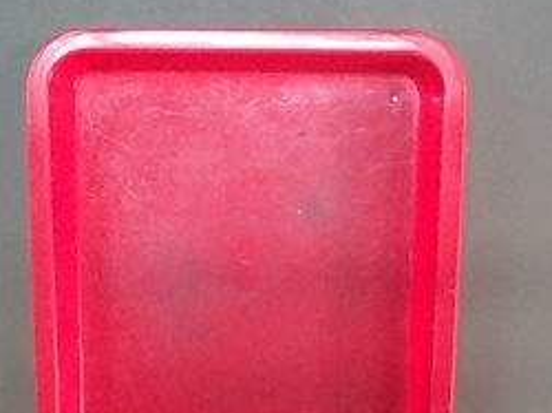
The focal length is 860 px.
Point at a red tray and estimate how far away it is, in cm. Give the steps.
Position in the image: (248, 193)
Opposite edges: (36, 291), (455, 291)
Size in the image = 455 - 36 = 419 px
Real size ~ 26.1 cm
Depth = focal length * real size / size in the image = 860 * 26.1 / 419 = 53.6 cm
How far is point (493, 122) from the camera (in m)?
0.538
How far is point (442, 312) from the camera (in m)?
0.533
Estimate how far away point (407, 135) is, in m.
0.539
